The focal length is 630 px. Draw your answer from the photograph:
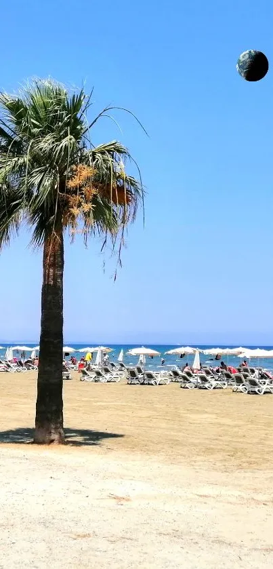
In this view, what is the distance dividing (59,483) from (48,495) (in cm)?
59

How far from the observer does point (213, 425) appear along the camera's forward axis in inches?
580

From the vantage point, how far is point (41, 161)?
400 inches

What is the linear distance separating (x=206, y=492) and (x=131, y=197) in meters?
5.35

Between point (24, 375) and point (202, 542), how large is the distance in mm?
31975

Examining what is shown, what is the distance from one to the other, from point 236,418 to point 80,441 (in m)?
6.36

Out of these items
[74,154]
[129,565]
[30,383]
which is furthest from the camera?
[30,383]

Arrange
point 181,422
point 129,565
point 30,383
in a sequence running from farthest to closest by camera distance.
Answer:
point 30,383 → point 181,422 → point 129,565

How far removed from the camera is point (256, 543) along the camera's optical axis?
16.3 ft

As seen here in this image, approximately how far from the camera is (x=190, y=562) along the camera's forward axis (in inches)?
175

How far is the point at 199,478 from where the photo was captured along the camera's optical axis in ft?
25.9

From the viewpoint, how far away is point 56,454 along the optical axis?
921cm

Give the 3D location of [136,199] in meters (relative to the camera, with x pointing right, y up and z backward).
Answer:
(0.00, 1.44, -10.70)

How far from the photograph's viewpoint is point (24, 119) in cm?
1030

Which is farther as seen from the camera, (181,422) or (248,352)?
(248,352)

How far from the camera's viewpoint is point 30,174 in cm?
1016

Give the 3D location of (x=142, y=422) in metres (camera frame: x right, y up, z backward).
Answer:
(0.14, -3.27, -15.02)

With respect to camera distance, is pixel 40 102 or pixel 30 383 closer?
pixel 40 102

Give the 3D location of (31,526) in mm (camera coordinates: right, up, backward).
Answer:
(-857, -1974, -5164)

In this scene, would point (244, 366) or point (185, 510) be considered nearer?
point (185, 510)

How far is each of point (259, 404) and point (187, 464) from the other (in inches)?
469

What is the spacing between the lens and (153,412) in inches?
681

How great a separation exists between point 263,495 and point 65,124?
6.52 m
